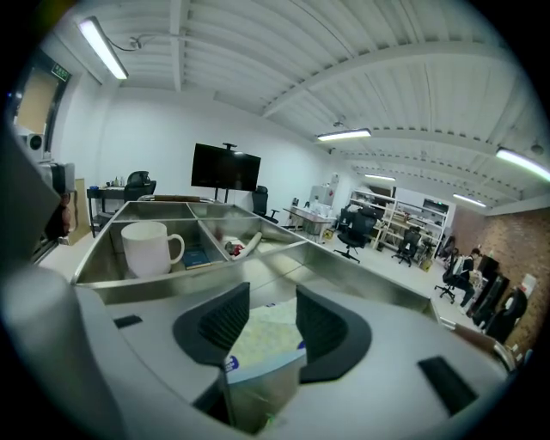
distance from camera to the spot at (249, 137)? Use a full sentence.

The z-distance from the camera to the spot at (249, 137) is 2.8 m.

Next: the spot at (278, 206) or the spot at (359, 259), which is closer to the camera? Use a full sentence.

Looking at the spot at (278, 206) and the spot at (359, 259), what sits nearer the lens is the spot at (359, 259).

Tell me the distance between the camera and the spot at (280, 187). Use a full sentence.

The spot at (280, 187) has a depth from the camera of 3.6 m.

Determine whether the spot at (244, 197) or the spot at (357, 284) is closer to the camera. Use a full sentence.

Checking the spot at (244, 197) against the spot at (357, 284), the one with less depth is the spot at (357, 284).

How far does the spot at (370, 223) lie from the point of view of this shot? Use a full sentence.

From the lens, the spot at (370, 223) is about 2.4 m away.

